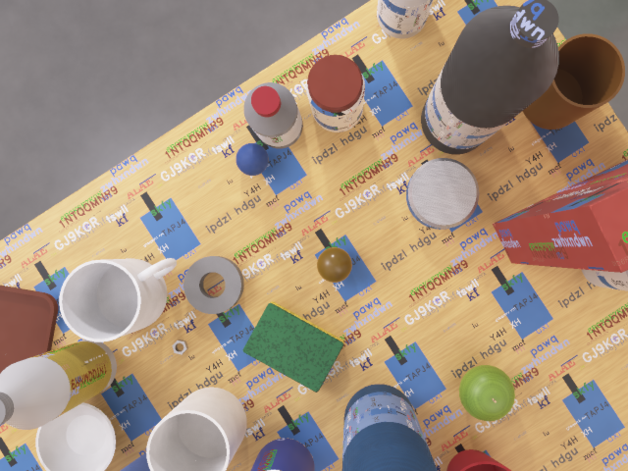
[request] Depth to the tray located at (1, 331), please.
[reply] approx. 0.731 m
[request] Which object lies further away from the lens, pixel (543, 233) or the ball located at (334, 265)?
[reply] the ball located at (334, 265)
[request] Estimate depth: pixel (10, 0).
[reply] approx. 1.637 m
[request] What depth would a depth sensor at the camera report for pixel (337, 123)?
[reply] approx. 0.655 m
[request] Given 0.9 m, is pixel (482, 171) nearer the camera than that? Return a boolean.
[reply] true
[request] Pixel (183, 81) closer than 1 m to the lens? Return a boolean.
[reply] false
[request] What is the depth value of pixel (241, 124)?
[reply] approx. 0.721 m
[request] Depth estimate for pixel (402, 37), please.
[reply] approx. 0.707 m
